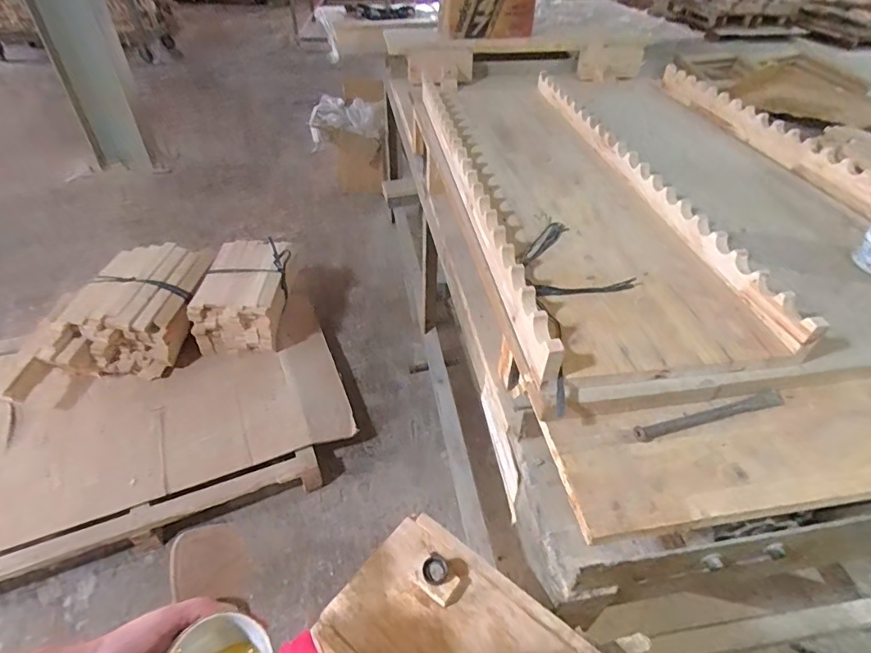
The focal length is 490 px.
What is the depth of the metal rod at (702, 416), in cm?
59.5
